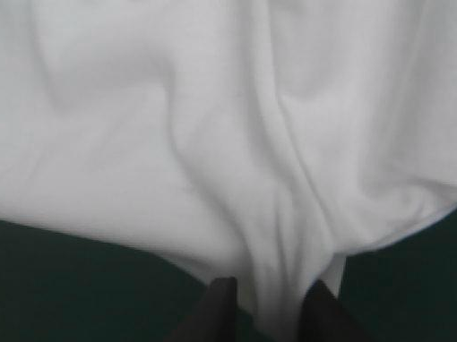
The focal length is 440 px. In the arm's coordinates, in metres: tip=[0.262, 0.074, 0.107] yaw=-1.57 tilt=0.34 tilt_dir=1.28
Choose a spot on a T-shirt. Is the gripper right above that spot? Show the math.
T-shirt: pixel (271, 224)
Where the gripper would land: (268, 308)
Gap right in the picture ≈ -0.001 m
Gap up in the picture ≈ 0.023 m
Picture right, in the arm's axes = (cos(yaw), sin(yaw)) = (cos(-1.57), sin(-1.57)) = (0.001, -1.000)
Picture up, in the arm's axes = (-sin(yaw), cos(yaw)) = (1.000, 0.001)
Move = gap right * picture right + gap up * picture up = -0.001 * (0.001, -1.000) + 0.023 * (1.000, 0.001) = (0.023, 0.001) m
New position = tip + move = (0.262, 0.074) + (0.023, 0.001) = (0.285, 0.075) m
Length of the move = sqrt(0.023^2 + 0.001^2) = 0.023 m
Lined up (within 0.02 m)? 0.023 >= 0.02, so no
